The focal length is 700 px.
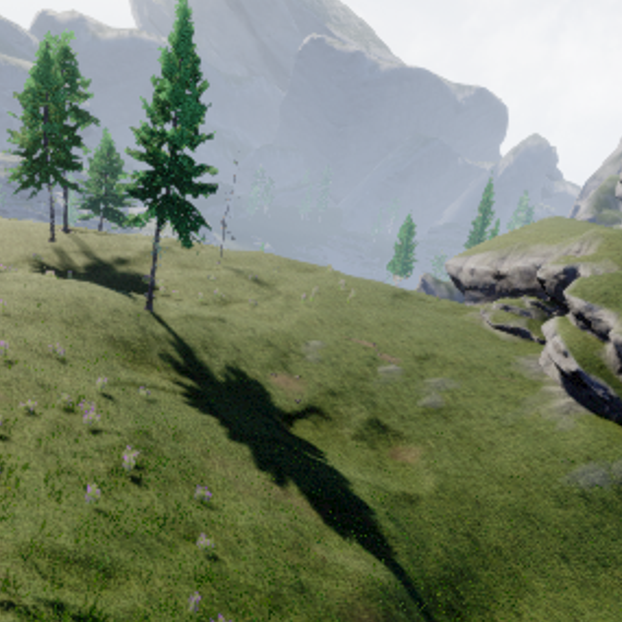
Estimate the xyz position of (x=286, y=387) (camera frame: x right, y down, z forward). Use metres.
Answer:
(-1.21, 4.18, 36.16)

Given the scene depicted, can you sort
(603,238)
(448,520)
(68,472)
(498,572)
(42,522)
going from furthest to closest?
(603,238)
(448,520)
(498,572)
(68,472)
(42,522)

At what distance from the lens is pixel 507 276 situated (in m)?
57.9

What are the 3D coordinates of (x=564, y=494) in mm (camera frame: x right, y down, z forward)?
(12028, 8783, 31616)

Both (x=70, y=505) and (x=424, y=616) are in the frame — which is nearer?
(x=70, y=505)

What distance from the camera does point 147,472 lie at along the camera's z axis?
2406cm

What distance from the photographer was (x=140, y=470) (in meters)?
24.0

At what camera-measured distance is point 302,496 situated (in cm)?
2678

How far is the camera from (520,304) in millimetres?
51385

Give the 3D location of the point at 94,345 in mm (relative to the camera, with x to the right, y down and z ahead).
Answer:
(-10099, 1899, 33499)

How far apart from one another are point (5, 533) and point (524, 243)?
50572 millimetres

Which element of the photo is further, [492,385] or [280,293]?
[280,293]

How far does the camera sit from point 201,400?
106 feet

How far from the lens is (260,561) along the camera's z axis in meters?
21.2

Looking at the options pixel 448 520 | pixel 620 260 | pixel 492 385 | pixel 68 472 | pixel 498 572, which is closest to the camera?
pixel 68 472

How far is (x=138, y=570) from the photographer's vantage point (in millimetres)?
17496

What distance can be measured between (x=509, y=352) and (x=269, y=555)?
28.1 m

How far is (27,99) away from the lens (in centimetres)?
4937

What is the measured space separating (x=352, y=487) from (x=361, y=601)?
743 centimetres

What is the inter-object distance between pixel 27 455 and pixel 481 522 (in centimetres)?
1888

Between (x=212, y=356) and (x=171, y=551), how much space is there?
18.3 meters

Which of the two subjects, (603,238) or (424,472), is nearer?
(424,472)

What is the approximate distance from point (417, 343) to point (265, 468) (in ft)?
62.2
